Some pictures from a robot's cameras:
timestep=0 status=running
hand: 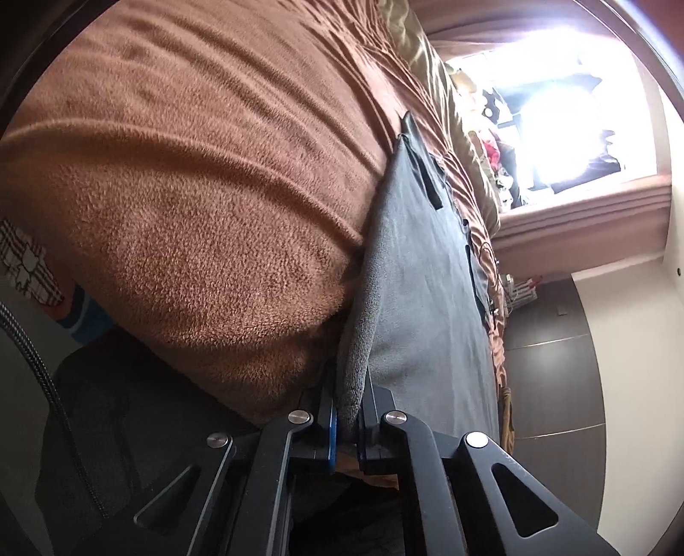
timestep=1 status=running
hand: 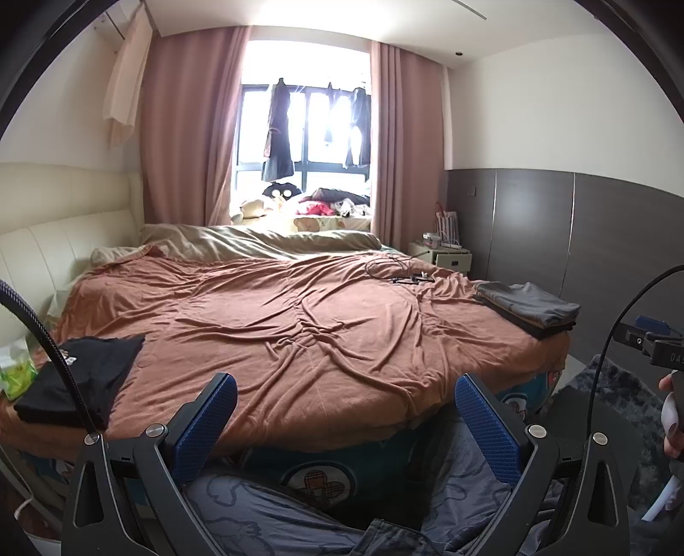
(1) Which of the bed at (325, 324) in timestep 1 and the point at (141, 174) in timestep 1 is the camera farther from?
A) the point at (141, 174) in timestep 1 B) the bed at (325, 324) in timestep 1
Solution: A
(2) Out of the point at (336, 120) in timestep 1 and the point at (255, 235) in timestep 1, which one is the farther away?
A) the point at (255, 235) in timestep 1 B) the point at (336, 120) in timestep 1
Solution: B
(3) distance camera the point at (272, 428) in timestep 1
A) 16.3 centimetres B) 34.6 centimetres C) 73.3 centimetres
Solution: B
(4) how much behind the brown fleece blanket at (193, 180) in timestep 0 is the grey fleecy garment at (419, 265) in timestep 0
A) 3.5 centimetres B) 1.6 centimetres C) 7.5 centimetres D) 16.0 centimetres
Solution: D
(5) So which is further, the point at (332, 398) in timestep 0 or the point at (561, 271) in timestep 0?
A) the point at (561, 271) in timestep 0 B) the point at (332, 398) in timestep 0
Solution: A
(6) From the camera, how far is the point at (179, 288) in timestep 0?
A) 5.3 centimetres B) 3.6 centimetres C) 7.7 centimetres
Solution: C
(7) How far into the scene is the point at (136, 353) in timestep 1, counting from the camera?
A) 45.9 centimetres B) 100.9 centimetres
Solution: A
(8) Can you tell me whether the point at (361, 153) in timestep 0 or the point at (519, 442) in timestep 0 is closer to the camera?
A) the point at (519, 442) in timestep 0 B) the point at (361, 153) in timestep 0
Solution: B
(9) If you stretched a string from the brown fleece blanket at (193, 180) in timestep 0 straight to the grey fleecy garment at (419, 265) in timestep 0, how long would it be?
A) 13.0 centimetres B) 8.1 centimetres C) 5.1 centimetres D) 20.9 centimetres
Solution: D
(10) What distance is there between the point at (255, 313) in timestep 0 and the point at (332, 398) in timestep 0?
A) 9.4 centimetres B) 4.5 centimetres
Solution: B
